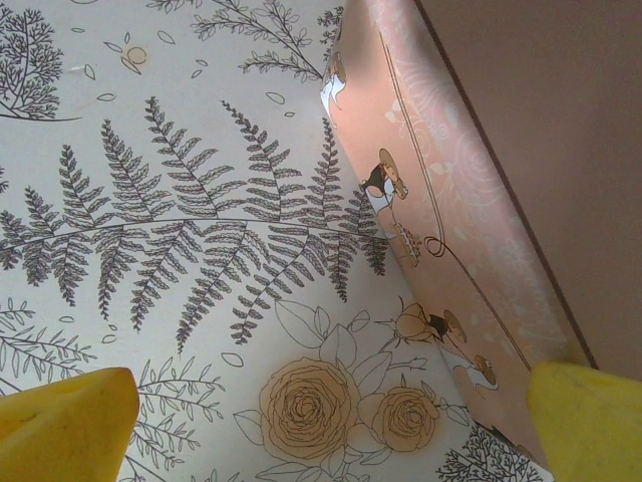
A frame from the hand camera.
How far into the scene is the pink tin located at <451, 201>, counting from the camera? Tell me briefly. The depth is 4.2 inches.
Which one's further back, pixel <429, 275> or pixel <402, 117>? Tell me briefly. It would be pixel <429, 275>.
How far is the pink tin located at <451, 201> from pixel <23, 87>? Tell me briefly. I get 6.6 inches.
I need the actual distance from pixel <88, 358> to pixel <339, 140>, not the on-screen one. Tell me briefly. That's roughly 5.2 inches.
